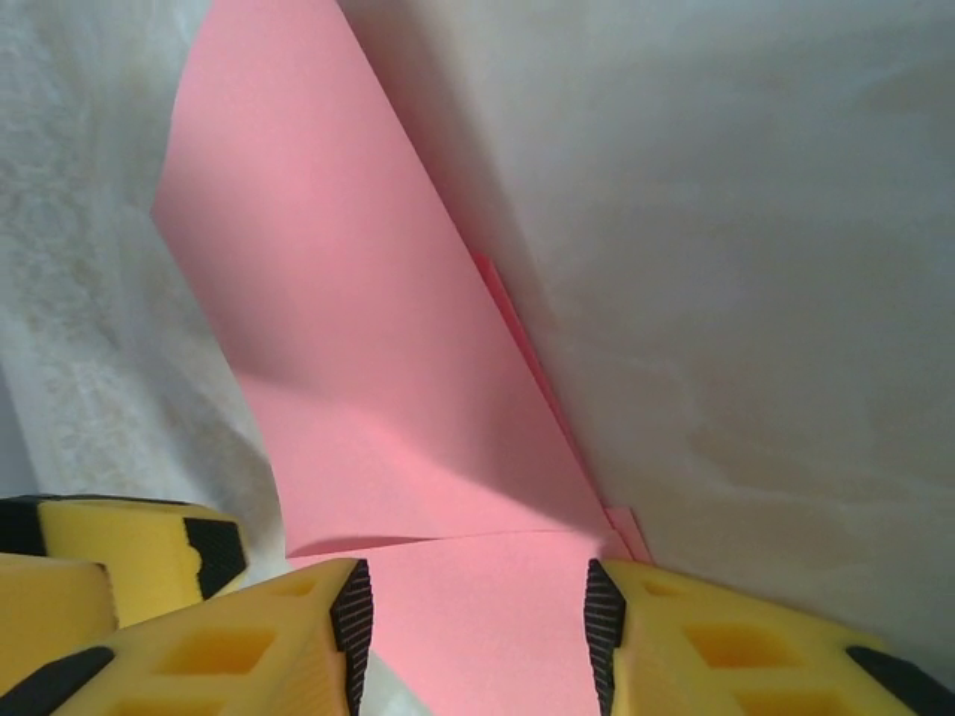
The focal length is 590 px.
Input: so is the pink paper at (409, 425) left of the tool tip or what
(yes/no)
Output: yes
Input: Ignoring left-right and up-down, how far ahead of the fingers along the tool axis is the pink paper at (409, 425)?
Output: 31 mm along the approach axis.
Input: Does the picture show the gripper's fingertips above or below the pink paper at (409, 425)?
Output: The gripper's fingertips appear below the pink paper at (409, 425) in the picture.
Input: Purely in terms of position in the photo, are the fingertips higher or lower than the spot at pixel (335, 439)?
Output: In the photo, the fingertips appear lower than the spot at pixel (335, 439).
